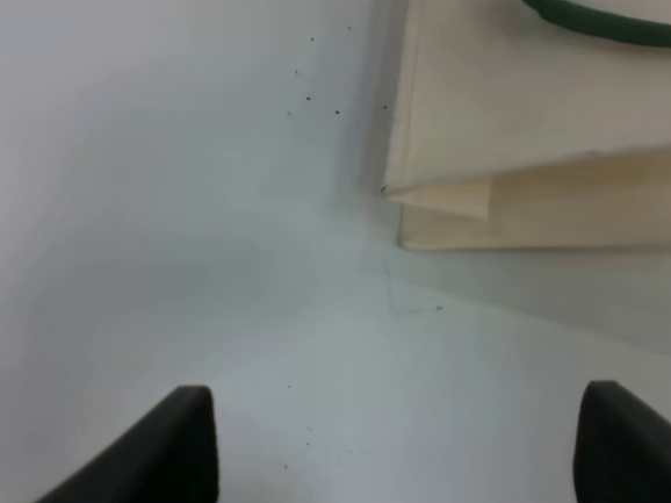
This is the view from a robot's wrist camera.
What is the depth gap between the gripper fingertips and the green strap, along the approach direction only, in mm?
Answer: 318 mm forward.
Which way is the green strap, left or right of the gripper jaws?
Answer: I'm going with right.
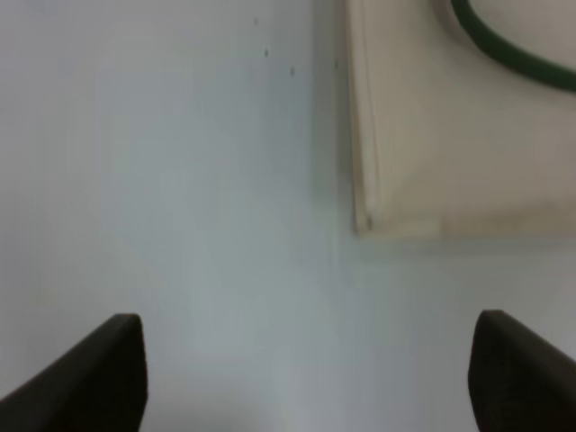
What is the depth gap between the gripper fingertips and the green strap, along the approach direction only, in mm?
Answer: 288 mm forward.
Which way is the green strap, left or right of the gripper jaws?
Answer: I'm going with right.
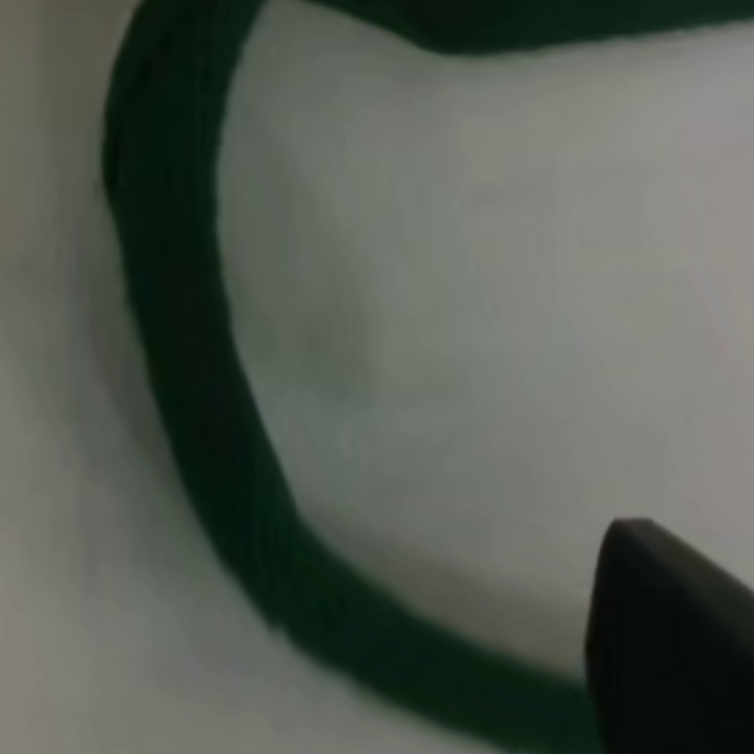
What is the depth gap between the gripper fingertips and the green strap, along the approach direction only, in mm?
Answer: 61 mm forward.
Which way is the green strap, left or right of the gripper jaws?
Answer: I'm going with left.
